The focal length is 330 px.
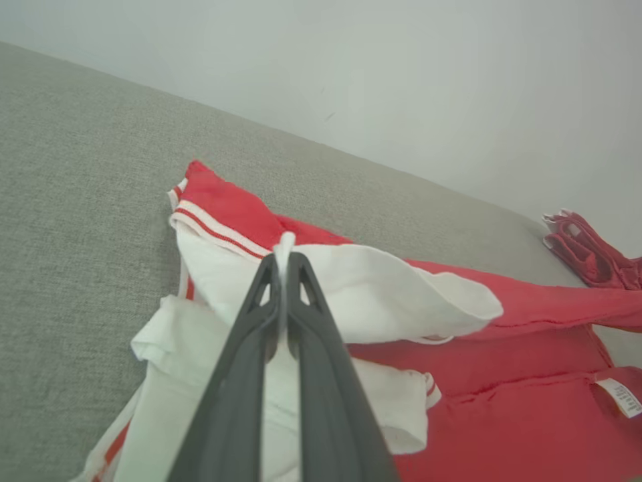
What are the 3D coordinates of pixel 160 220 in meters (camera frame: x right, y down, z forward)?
(-0.098, -0.012, 0.189)

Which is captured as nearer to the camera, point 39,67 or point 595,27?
point 39,67

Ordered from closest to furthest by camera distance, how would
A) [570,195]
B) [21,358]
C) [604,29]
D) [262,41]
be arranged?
1. [21,358]
2. [262,41]
3. [604,29]
4. [570,195]

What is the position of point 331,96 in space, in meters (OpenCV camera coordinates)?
(0.017, -0.247, 0.558)

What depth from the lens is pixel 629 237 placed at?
107.9 cm

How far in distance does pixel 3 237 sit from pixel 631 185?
1238mm

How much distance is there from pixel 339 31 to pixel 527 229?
1.410 feet

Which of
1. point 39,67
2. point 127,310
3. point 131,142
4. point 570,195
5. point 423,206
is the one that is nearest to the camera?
point 127,310

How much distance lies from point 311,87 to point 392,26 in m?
0.150

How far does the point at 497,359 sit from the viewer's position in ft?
0.802

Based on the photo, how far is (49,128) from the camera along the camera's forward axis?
200 millimetres

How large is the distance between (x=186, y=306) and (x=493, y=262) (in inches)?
12.98

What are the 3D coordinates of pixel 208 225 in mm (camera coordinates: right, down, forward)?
(-58, -8, 164)

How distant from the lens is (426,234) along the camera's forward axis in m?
0.341

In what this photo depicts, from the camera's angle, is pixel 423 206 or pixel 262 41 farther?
pixel 262 41

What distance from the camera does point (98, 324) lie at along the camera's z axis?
136mm

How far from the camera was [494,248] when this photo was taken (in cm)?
40.5

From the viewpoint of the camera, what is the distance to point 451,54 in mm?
562

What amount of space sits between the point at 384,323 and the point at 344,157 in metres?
0.298

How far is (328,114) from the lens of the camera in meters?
0.581

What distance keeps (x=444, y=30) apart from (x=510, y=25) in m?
0.118

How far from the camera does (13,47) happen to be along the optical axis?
0.862 feet

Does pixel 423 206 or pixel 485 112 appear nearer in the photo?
pixel 423 206
